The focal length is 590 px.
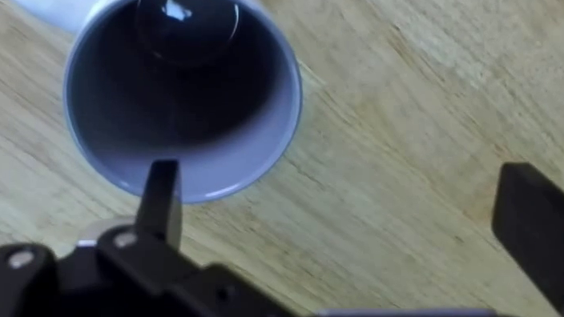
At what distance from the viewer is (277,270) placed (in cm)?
41.3

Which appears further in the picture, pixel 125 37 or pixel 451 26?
pixel 451 26

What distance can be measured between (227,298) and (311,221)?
12.07 inches

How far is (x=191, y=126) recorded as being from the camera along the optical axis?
27.2cm

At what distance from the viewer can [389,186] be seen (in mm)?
391

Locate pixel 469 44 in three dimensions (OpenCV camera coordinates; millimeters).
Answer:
(108, -67, 349)

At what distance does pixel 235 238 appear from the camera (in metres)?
0.396

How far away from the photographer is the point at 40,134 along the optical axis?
13.38 inches

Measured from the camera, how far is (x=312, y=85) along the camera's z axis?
349 millimetres

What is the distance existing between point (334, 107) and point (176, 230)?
0.227 metres

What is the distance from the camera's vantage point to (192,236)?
15.43 inches

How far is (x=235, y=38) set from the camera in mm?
325

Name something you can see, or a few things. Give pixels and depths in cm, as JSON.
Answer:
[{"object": "mug", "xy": [185, 94], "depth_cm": 30.5}]

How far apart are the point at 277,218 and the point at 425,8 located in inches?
6.34

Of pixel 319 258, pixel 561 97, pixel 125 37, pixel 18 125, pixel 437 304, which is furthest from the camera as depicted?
pixel 437 304

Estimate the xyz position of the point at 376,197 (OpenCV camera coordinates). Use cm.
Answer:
(6.1, 2.5, 39.3)

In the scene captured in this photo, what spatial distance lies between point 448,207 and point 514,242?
0.253 m

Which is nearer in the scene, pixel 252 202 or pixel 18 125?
pixel 18 125
